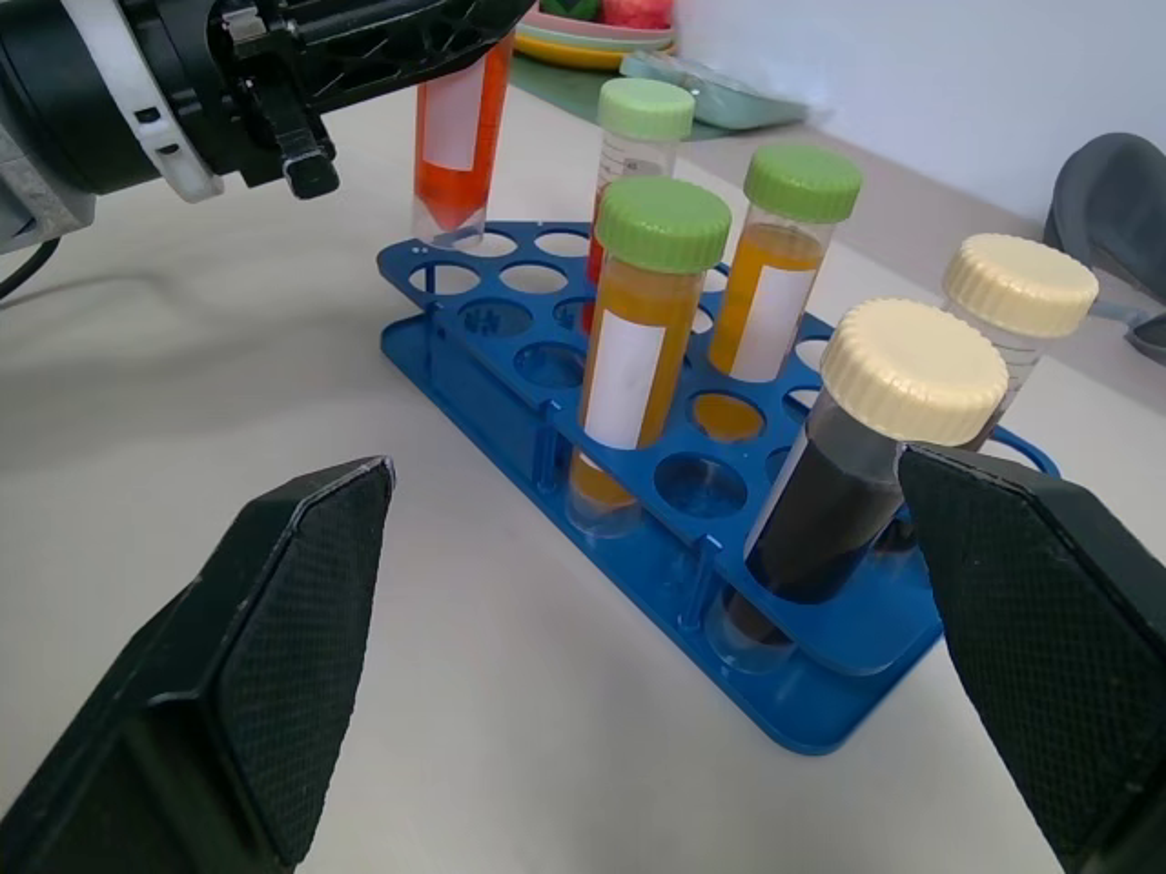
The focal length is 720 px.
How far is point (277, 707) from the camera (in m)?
0.065
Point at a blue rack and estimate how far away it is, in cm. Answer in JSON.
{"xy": [496, 354], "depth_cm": 24.9}
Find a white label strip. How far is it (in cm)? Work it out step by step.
Position in the image: (629, 346)
Edge pixels: (592, 375), (649, 388)
Span in the image = √((649 − 592)² + (388 − 375)²) = 58 px
True span ≈ 1.7 cm
Distance from the camera = focal length × true span / span in the image = 720 × 1.7 / 58 = 21.1 cm
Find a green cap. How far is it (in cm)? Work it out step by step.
Position in the image: (665, 226)
Edge pixels: (599, 209), (725, 240)
Span in the image = √((725 − 599)² + (240 − 209)²) = 130 px
True span ≈ 3.3 cm
Distance from the camera = focal length × true span / span in the image = 720 × 3.3 / 130 = 18.3 cm
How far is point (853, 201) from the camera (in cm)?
22.4
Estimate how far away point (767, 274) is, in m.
0.235
